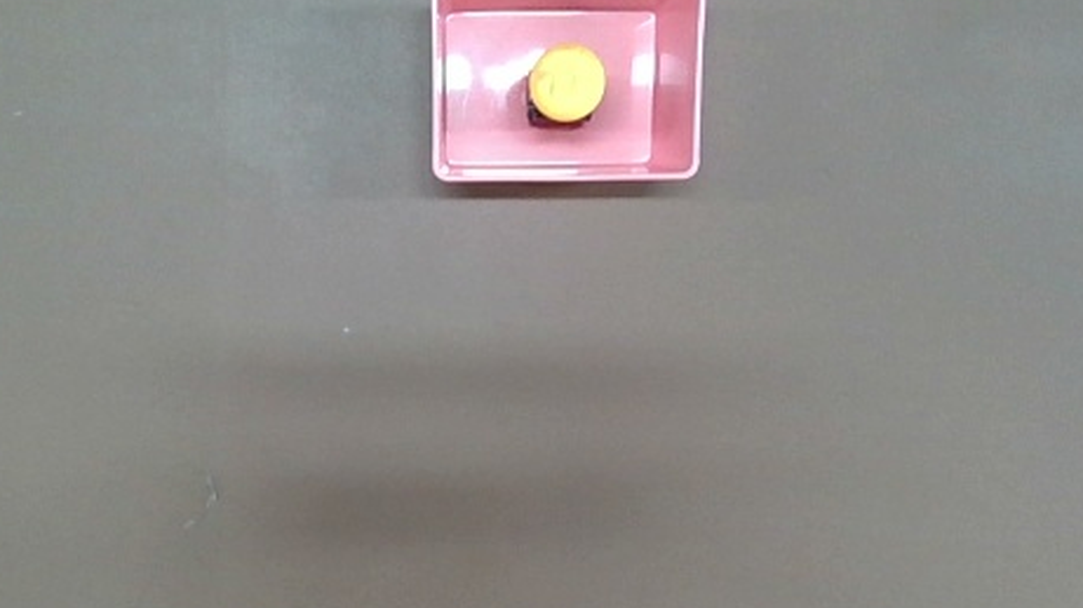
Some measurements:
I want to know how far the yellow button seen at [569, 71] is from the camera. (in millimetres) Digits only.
471

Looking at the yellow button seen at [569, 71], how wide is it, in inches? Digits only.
1.5

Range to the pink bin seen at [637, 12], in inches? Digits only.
20.9

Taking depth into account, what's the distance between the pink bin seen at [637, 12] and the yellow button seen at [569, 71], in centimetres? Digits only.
9.7

